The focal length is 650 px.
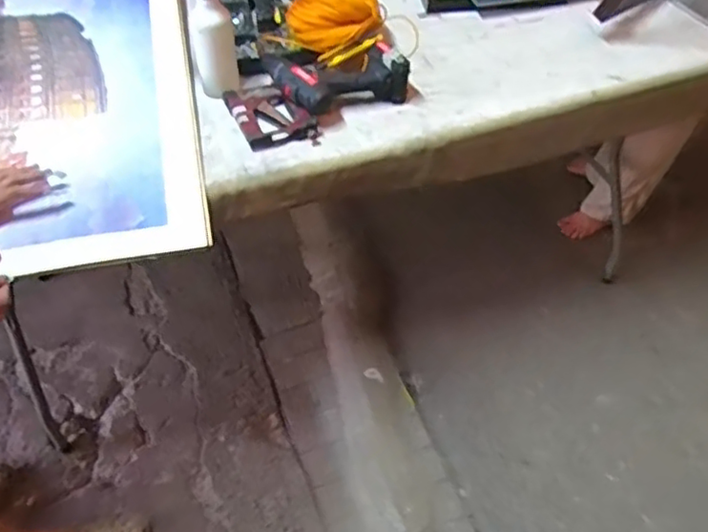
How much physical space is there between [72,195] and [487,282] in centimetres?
128.3

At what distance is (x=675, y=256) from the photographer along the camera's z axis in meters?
2.04

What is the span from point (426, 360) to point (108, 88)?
1.04 metres

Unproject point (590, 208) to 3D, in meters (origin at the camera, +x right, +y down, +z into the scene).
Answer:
(0.710, -0.171, 1.985)

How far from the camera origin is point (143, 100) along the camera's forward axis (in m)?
1.09

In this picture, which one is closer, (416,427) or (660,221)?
(416,427)

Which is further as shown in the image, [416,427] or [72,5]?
[416,427]

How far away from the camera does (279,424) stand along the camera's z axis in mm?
1607

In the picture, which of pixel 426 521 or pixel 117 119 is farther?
pixel 426 521

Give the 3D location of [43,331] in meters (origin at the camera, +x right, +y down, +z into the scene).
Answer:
(-0.849, 0.180, 1.774)

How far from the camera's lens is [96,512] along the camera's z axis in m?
1.47

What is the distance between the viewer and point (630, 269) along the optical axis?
1986mm

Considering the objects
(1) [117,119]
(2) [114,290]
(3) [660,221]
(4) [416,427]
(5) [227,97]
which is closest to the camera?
(1) [117,119]

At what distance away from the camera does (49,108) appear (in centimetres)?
114.2

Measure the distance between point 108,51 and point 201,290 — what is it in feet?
2.54

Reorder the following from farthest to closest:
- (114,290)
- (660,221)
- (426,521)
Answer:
(660,221), (114,290), (426,521)

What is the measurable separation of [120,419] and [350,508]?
614mm

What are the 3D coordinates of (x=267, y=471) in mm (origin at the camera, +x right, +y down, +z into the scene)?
(-202, 480, 1516)

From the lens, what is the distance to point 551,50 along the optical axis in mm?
1319

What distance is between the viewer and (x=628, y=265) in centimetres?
200.3

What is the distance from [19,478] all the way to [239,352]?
58.6 centimetres

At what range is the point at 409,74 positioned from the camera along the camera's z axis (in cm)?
123.0

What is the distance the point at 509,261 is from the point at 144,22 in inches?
47.89
